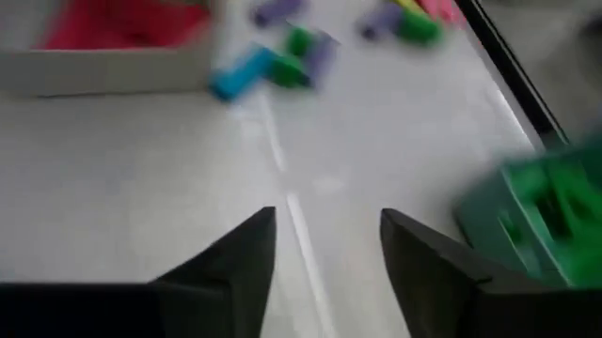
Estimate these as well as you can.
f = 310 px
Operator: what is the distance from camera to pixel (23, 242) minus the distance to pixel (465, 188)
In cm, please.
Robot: About -10.9 centimeters.
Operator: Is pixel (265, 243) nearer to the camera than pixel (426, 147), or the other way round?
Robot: It looks like pixel (265, 243) is nearer.
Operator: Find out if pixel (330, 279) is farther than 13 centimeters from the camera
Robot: Yes
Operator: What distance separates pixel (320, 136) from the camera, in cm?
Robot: About 31.4 centimeters from the camera.
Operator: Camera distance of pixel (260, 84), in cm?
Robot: It's roughly 32.3 centimeters from the lens.
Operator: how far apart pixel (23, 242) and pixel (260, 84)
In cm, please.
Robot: 23.5 centimeters
